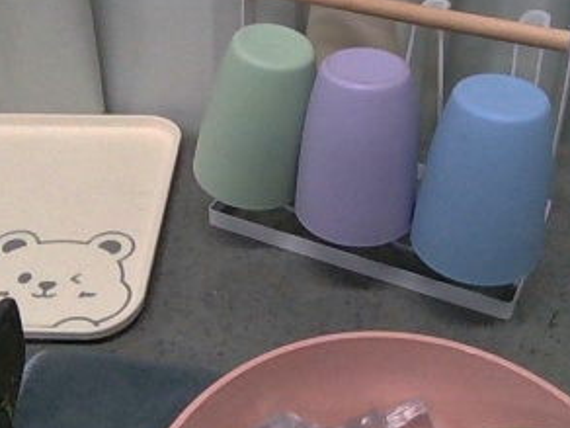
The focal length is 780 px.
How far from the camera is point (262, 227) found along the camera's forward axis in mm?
574

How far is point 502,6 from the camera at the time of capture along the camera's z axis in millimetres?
660

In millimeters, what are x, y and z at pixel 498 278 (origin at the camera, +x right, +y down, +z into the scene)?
(124, 37, 461)

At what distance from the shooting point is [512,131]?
409mm

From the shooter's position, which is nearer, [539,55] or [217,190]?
[539,55]

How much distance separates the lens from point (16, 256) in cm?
56.0

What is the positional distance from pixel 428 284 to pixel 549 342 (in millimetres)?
83

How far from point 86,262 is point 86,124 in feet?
0.647

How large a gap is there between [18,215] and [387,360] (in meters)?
0.350

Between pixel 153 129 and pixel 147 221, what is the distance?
0.137m

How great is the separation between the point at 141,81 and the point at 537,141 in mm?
389

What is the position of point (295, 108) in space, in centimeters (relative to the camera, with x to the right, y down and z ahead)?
(0.7, -6.5, 47.5)

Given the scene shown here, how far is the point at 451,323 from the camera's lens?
518mm

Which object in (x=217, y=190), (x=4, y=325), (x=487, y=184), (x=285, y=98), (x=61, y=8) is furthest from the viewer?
(x=61, y=8)

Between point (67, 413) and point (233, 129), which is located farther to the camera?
point (233, 129)

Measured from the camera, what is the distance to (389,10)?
0.508m

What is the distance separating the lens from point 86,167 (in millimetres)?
660

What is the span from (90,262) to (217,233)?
0.097 metres

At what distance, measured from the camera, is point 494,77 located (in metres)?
0.440

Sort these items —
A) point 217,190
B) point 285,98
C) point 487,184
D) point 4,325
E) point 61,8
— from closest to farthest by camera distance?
point 4,325 → point 487,184 → point 285,98 → point 217,190 → point 61,8

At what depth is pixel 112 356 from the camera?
46.0 cm

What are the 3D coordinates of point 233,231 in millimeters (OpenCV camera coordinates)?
(-39, 13, 594)

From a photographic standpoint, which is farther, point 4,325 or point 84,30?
point 84,30
